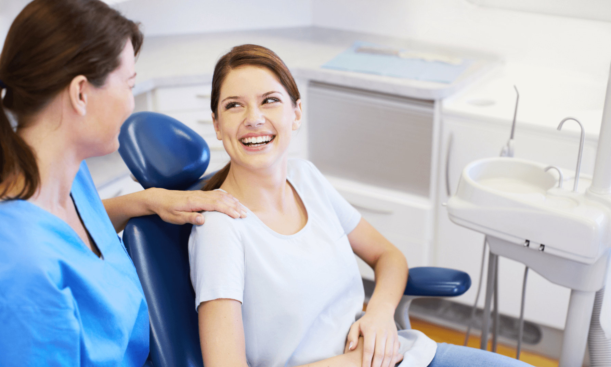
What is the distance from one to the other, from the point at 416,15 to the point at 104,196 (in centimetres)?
155

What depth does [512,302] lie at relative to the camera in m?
2.22

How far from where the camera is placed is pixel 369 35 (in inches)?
108

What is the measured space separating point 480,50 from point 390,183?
0.73m

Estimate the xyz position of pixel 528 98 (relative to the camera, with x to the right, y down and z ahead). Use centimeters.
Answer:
(84, -32, 220)

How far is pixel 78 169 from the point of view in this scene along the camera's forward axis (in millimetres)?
994

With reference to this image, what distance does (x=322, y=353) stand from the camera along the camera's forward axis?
1198mm

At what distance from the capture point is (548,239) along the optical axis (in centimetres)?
130

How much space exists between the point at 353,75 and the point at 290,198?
3.17 ft

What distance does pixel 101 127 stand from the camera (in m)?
0.90

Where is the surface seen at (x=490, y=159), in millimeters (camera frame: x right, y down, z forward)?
(477, -63, 1508)

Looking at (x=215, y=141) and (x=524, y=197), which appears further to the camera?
(x=215, y=141)

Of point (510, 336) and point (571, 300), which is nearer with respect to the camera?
point (571, 300)

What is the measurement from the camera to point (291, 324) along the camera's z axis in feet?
3.82

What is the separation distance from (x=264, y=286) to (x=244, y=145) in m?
0.29

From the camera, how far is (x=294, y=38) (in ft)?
8.94

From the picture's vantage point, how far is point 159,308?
44.2 inches

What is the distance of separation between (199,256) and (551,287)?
4.82 ft

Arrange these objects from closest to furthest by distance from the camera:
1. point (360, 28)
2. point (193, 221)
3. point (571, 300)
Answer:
1. point (193, 221)
2. point (571, 300)
3. point (360, 28)

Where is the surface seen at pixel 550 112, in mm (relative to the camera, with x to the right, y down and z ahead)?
(852, -248, 2029)

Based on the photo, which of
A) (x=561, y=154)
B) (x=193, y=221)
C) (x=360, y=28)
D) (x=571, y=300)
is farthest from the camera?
(x=360, y=28)

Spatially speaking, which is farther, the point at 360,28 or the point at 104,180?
the point at 360,28

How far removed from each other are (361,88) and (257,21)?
37.2 inches
